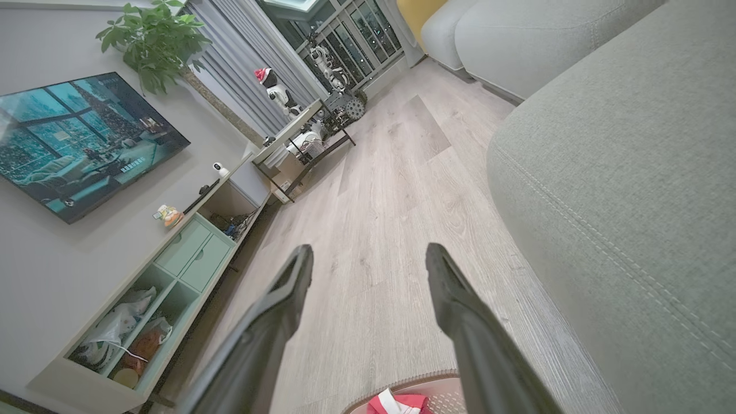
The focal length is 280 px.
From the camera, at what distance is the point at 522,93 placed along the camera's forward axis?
2.897 feet

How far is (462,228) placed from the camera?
0.859m

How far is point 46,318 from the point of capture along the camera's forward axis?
1232 mm

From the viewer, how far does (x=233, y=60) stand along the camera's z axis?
3.275 meters

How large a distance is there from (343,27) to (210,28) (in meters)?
1.498

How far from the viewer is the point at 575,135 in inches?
11.92

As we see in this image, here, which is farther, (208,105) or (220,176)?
(208,105)

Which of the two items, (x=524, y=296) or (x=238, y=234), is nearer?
(x=524, y=296)

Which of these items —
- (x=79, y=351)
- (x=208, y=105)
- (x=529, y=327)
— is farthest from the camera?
(x=208, y=105)

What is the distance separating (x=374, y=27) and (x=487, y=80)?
2.730 metres

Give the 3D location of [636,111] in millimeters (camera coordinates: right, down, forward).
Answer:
(254, -90, 262)

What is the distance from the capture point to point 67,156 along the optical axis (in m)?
1.581

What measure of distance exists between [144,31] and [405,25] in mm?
2430

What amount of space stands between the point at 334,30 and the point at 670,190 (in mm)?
3887

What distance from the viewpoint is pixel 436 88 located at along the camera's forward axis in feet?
6.751

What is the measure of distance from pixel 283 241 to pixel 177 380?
89.3cm

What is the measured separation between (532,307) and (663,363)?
0.436 metres

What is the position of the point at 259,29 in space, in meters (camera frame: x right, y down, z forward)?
(-1.236, -2.031, 3.230)

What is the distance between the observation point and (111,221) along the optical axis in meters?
1.657

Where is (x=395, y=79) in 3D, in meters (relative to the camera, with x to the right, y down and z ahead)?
(0.327, -1.493, 3.338)

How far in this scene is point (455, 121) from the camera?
4.736ft

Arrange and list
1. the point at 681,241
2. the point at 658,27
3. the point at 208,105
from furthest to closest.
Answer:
the point at 208,105 → the point at 658,27 → the point at 681,241

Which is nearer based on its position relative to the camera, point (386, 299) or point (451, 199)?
point (386, 299)
